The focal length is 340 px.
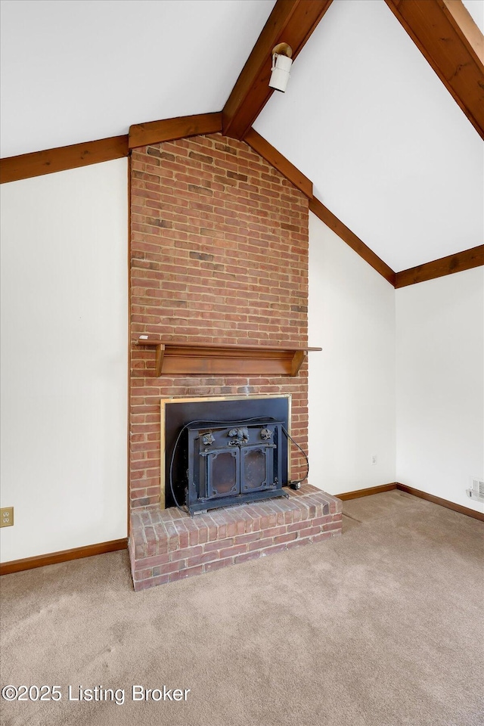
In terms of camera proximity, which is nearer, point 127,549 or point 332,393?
point 127,549

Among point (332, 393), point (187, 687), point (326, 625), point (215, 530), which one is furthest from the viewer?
point (332, 393)

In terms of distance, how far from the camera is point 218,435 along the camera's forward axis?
248 centimetres

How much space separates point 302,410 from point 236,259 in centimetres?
144

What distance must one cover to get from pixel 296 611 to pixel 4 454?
1.94 m

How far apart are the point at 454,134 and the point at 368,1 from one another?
0.93 m

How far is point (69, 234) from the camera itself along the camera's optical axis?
7.60 feet

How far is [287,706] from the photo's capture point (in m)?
1.30

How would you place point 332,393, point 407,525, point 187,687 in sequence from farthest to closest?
point 332,393 → point 407,525 → point 187,687

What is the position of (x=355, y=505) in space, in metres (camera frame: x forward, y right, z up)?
(3.22, 1.06, -1.34)

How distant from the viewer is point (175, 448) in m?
2.48

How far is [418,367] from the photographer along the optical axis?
3543mm

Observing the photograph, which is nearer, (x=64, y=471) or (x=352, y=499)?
(x=64, y=471)

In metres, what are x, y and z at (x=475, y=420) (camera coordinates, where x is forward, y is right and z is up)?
(3.05, 2.08, -0.51)

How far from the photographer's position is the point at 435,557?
2.34m

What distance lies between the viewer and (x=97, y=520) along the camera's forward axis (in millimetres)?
2367

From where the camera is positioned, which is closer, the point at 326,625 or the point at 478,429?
the point at 326,625

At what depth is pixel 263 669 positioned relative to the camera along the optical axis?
146cm

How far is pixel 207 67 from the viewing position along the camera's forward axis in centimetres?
212

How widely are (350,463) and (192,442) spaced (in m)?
1.83

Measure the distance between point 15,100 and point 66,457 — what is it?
2052 mm

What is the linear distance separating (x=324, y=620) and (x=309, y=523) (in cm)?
77

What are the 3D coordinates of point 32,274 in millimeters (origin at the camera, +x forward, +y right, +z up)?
(2213, -1357, 570)
